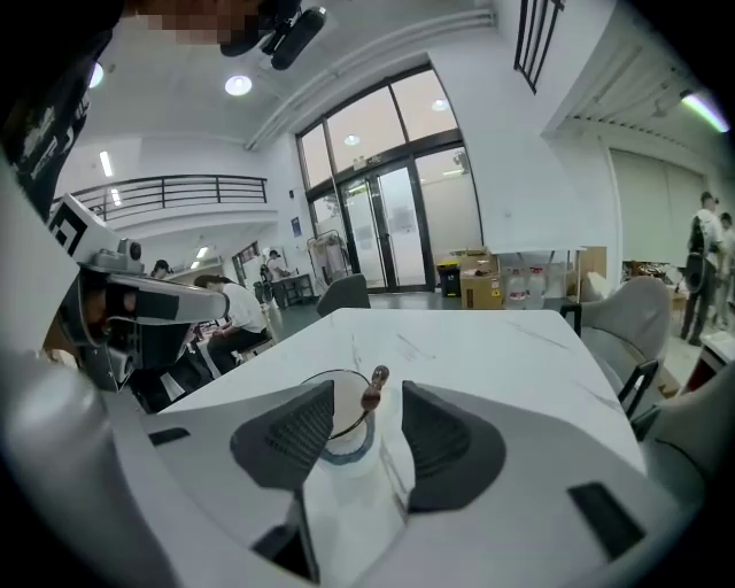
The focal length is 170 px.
[request] Give me the direct distance from the point at [357, 137] to the point at [509, 260]. In feet, please.
[reply] 11.0 ft
[request] The point at [439, 213] and the point at [270, 247]: which is further from the camera?
[reply] the point at [270, 247]
[request] Is it the case that the point at [509, 260] lies farther from the camera than the point at [380, 239]? True or false?
[reply] false
[request] Give me the range from the camera to the point at [256, 277]. In feet, please.
[reply] 14.4 ft
[request] depth from camera for the point at [357, 137]
In feet, please.
[reply] 8.6 ft
[request] Roughly how far is the point at [256, 277] from the point at [380, 239] in the actual scene? In feet, please.
[reply] 11.9 ft
[request] How far off is the point at [253, 167] from whoever took this picture? In feet, please.
[reply] 10.7 ft
